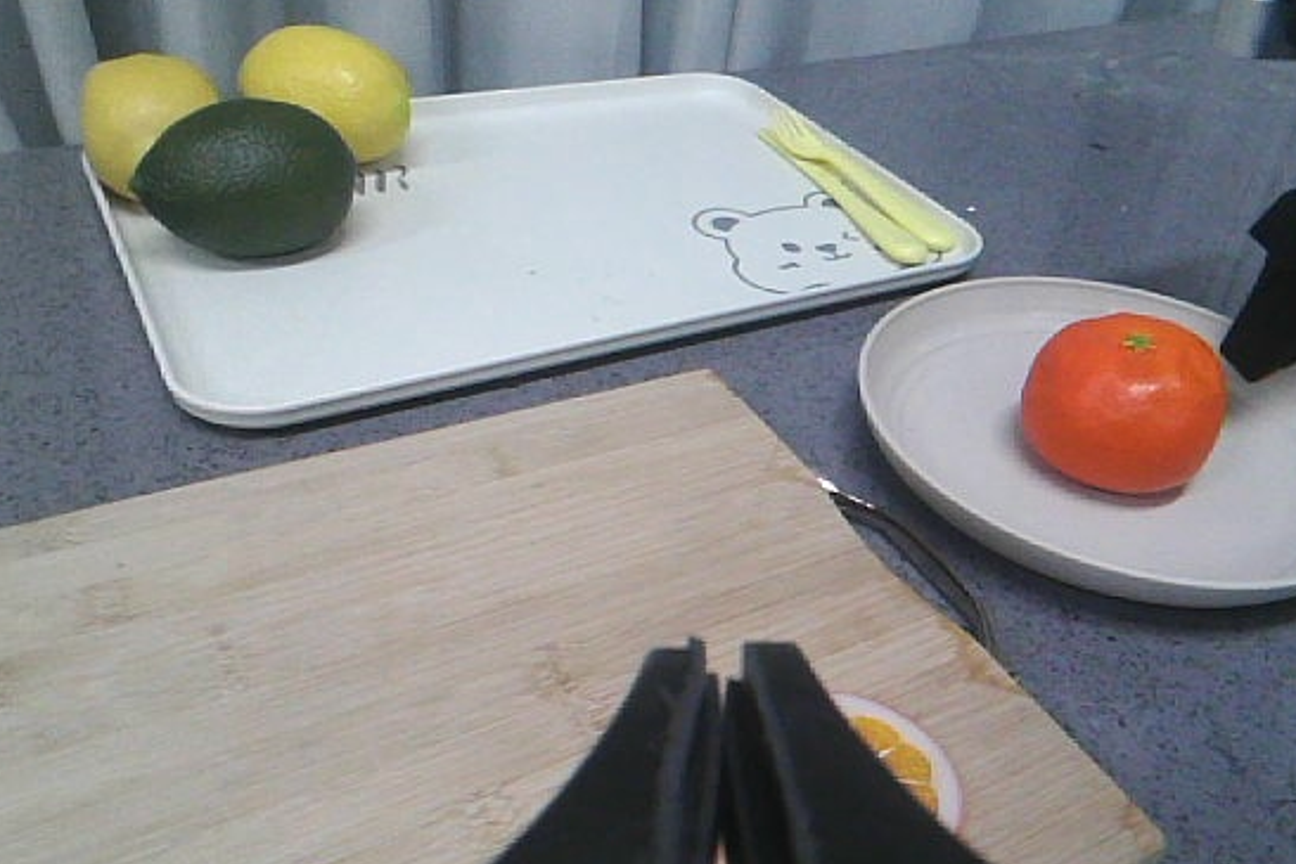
From the image, the width of the orange seen at [1124, 398] is estimated at 6.8 cm.
The nearer to the camera, of the orange seen at [1124, 398] and the tray seen at [548, 226], is the orange.
